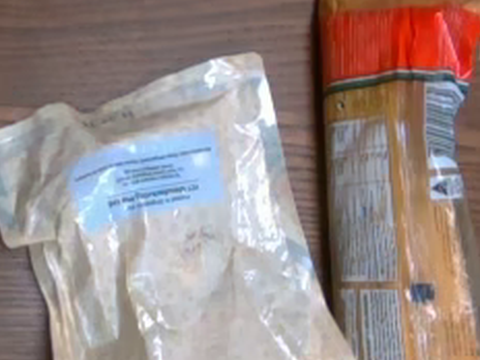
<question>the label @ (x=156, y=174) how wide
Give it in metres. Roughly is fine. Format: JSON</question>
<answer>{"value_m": 0.03}</answer>
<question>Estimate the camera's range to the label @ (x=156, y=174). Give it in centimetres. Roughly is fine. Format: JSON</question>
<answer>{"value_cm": 31}</answer>
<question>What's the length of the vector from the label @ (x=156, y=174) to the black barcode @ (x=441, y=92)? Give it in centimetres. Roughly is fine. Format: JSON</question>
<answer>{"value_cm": 14}</answer>
